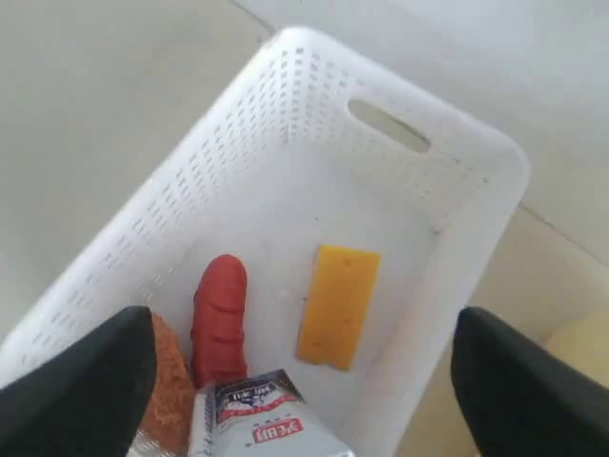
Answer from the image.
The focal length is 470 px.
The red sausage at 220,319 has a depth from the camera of 246 millimetres.
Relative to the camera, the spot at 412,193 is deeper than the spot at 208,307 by 46 millimetres.
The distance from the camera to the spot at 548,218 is 312 millimetres.
